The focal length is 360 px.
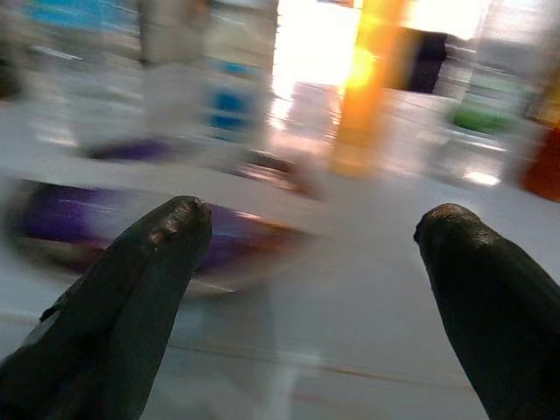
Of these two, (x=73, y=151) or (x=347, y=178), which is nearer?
(x=73, y=151)

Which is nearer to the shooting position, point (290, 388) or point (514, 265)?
point (514, 265)

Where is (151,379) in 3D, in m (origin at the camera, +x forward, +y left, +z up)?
(0.072, 0.027, -0.036)

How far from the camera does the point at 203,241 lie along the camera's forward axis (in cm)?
9.8

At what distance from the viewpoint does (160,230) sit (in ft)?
0.241

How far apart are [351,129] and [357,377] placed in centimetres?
21.3

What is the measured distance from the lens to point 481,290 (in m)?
0.071

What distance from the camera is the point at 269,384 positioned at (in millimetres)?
138

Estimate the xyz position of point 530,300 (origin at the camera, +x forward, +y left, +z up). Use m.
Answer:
(0.061, -0.044, -0.017)

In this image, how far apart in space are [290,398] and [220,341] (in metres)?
0.036

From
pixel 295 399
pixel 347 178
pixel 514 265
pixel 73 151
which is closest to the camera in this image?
pixel 514 265

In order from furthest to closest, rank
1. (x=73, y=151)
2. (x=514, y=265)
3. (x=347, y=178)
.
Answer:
1. (x=347, y=178)
2. (x=73, y=151)
3. (x=514, y=265)

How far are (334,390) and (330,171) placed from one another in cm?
19.9

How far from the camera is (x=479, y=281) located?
0.072 metres

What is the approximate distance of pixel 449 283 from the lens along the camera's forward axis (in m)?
0.081

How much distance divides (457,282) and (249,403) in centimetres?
9.3

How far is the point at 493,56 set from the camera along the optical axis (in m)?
0.271

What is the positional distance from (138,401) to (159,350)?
1.0 cm

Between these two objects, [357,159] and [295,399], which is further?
[357,159]

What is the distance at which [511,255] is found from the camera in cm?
6.8

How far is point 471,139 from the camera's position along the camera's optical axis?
1.078ft

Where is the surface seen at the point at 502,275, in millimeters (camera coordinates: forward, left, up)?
(67, -42, -13)

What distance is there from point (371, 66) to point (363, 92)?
0.021 metres
